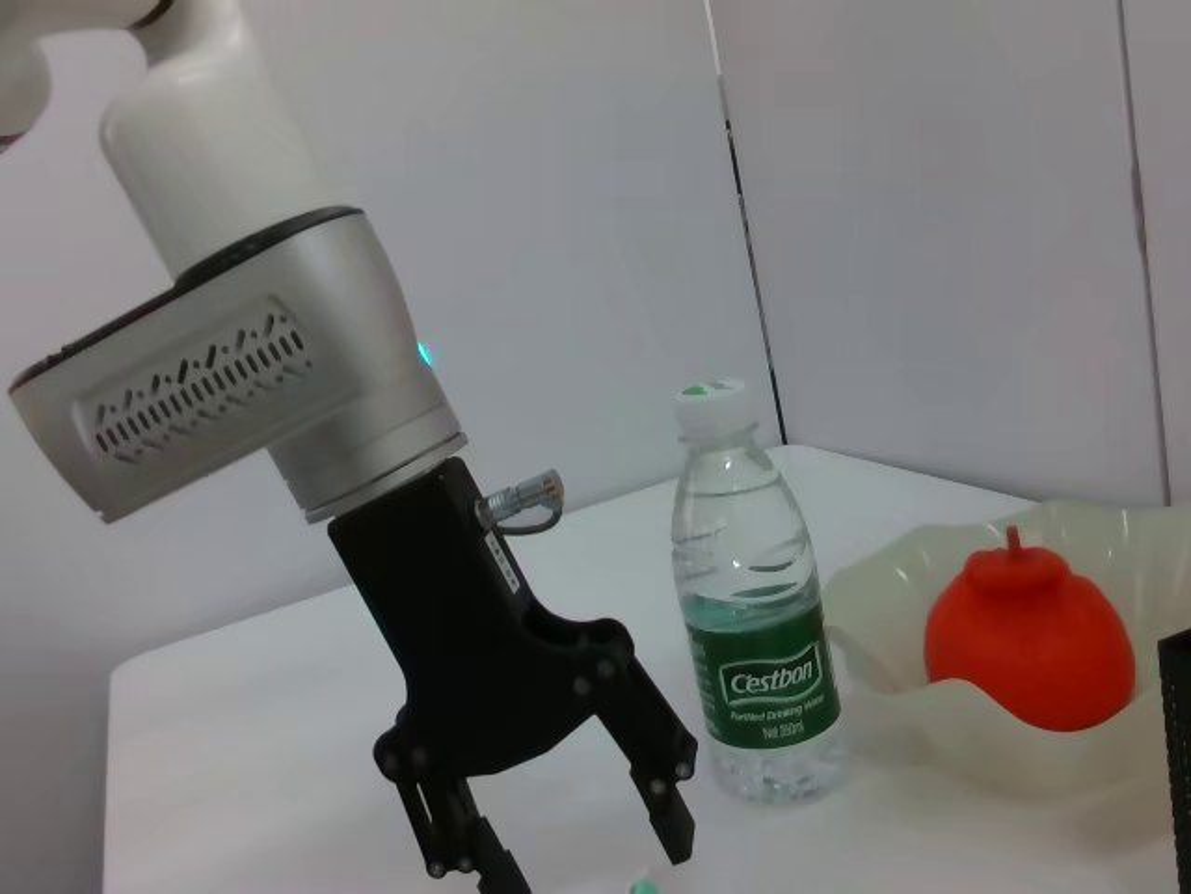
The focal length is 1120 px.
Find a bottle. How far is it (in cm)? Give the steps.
Location: (754, 636)
Edge pixels: (709, 384), (789, 803)
Size in the image = √((789 - 709)² + (803 - 384)²) = 427 px
True size ≈ 18.0 cm
Distance from the camera = focal length · true size / size in the image = 1120 · 18.0 / 427 = 47.2 cm
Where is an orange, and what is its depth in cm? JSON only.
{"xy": [1028, 643], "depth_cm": 47.9}
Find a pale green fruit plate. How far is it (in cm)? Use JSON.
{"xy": [894, 587], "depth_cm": 56.5}
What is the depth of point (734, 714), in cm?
46.7
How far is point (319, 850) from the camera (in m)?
0.520
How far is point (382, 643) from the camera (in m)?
0.754
